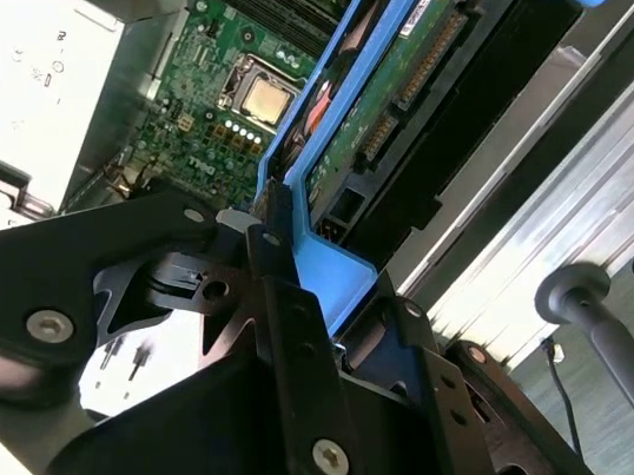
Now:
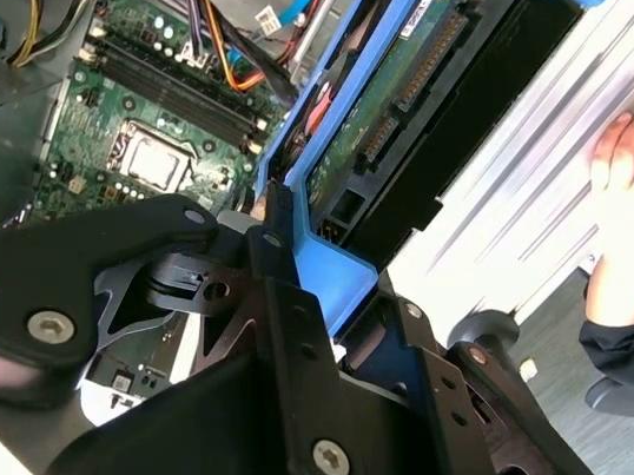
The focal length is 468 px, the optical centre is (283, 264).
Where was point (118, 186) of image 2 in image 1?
[228, 124]
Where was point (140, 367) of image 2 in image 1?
hidden
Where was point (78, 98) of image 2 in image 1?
[199, 27]
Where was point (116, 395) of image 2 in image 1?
hidden
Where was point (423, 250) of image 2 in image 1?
hidden
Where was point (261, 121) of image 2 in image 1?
hidden
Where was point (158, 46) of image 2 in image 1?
out of view
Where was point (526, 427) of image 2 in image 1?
on the gripper
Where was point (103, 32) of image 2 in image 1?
out of view
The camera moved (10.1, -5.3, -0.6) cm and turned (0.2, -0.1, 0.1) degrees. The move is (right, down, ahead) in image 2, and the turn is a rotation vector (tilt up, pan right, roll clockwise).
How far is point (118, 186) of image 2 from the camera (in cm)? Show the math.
Match in image 1: (228, 124)
Lens distortion: small
Corrected for the turn = (228, 124) rotated by (-0.2, 0.1, -0.1) degrees = (229, 126)
Parallax in x = 229 − 118 = 111 px
Pixels from centre = 229 − 283 = -54 px
Depth = (focal length × move right − pixels from centre × move ahead) ÷ parallax = (468 × 10.1 − (-54) × (-0.6)) ÷ 111 = (4726.8 − 32.4) ÷ 111 = 4694.4 ÷ 111 = 42.3 cm
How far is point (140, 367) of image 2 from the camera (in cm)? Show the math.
Match in image 1: hidden, so can't triangulate
Depth ≈ 38.9 cm
